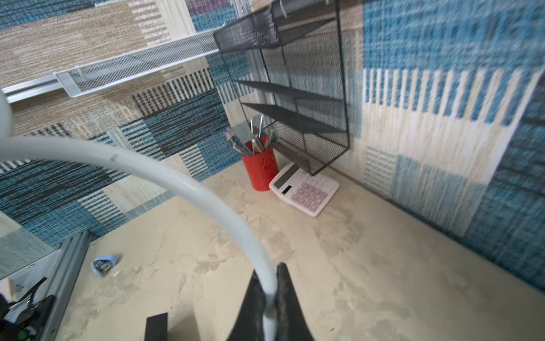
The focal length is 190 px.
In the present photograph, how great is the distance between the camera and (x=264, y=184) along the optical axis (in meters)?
0.542

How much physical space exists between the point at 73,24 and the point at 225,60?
376 mm

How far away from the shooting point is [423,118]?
12.29 inches

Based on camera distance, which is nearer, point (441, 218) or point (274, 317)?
point (274, 317)

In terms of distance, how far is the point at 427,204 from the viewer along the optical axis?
36.6 centimetres

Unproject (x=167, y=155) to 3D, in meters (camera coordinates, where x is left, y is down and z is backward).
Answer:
(0.358, -0.044, -0.676)

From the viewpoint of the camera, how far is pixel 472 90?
247 mm

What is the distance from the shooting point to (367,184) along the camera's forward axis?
0.480 meters

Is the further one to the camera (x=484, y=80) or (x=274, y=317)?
(x=484, y=80)

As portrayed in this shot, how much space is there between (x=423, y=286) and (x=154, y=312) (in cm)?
47.3

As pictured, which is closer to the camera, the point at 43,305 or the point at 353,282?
the point at 353,282

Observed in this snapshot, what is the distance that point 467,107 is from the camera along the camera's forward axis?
0.259 meters

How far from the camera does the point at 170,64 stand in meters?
0.526

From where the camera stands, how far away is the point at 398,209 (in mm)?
403

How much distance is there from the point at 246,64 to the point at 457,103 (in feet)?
1.983

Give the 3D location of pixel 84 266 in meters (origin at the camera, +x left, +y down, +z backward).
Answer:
(0.501, 0.246, -0.518)

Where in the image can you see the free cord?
[182, 183]

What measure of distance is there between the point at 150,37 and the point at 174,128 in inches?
9.58
